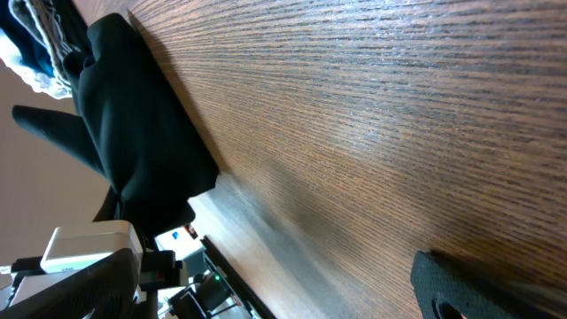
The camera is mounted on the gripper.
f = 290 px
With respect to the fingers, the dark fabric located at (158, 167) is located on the left.
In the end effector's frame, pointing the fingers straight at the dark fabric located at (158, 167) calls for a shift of 10.4cm to the left and 3.5cm down.
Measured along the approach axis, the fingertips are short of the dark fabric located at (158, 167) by 14.3cm.
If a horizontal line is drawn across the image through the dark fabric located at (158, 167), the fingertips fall below it.
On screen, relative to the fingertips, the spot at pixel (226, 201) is higher.
